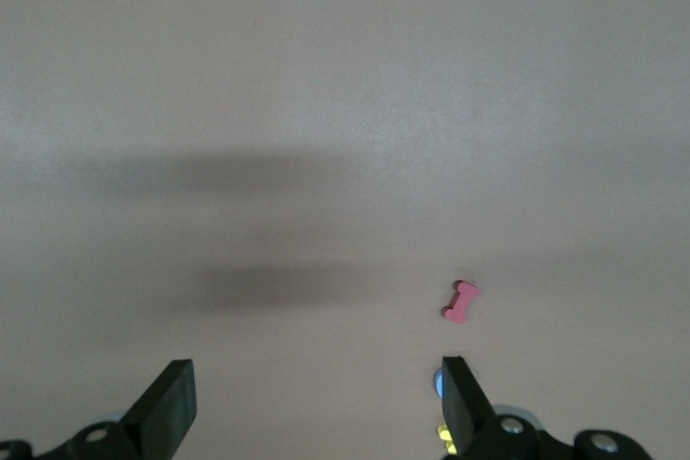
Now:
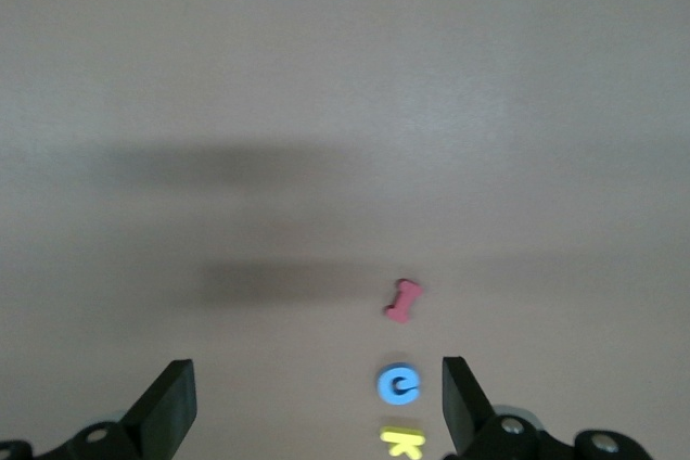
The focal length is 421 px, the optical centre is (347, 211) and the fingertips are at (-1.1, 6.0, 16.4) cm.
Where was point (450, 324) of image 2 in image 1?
[506, 324]
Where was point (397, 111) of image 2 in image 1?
[454, 118]
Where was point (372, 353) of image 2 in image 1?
[429, 353]
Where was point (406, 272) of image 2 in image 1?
[462, 274]
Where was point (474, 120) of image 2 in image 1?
[528, 127]
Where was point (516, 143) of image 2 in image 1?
[569, 148]
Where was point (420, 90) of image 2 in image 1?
[476, 98]
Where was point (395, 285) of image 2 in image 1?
[453, 287]
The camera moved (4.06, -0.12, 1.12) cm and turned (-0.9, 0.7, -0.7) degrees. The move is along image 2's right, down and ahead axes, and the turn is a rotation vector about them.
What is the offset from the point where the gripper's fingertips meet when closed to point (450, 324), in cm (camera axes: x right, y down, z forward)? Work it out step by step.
In image 1: (506, 324)
Lens distortion: small
Corrected for the turn = (506, 324) rotated by (0.9, -0.7, 0.7) degrees = (498, 318)
Disparity in x = 498 − 450 = 48 px
Pixels from centre = 498 − 347 = 151 px
Depth = (focal length × move right − pixels from centre × move ahead) / disparity = (421 × 4.06 − 151 × 1.12) / 48 = (1709.26 − 169.12) / 48 = 1540.14 / 48 = 32.1 cm
Right of the camera = (x − centre x) × depth / focal length = (450 − 347) × 32.1 / 421 = 7.9 cm
Down from the camera = (y − centre y) × depth / focal length = (324 − 211) × 32.1 / 421 = 8.6 cm
Offset = (right, down, depth) − fingertips = (7.9, 8.6, 32.1) − (-1.1, 6.0, 16.4) = (9.0, 2.6, 15.7) cm
Is that point where the fingertips would close? no
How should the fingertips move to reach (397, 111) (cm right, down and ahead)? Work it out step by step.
In image 1: (454, 118)
Lens distortion: small
Corrected for the turn = (454, 118) rotated by (0.9, -0.7, 0.7) degrees = (450, 113)
Disparity in x = 450 − 397 = 53 px
Pixels from centre = 450 − 347 = 103 px
Depth = (focal length × move right − pixels from centre × move ahead) / disparity = (421 × 4.06 − 103 × 1.12) / 53 = (1709.26 − 115.36) / 53 = 1593.9 / 53 = 30.1 cm
Right of the camera = (x − centre x) × depth / focal length = (397 − 347) × 30.1 / 421 = 3.6 cm
Down from the camera = (y − centre y) × depth / focal length = (111 − 211) × 30.1 / 421 = -7.1 cm
Offset = (right, down, depth) − fingertips = (3.6, -7.1, 30.1) − (-1.1, 6.0, 16.4) = (4.7, -13.1, 13.7) cm
Is that point where the fingertips would close? no
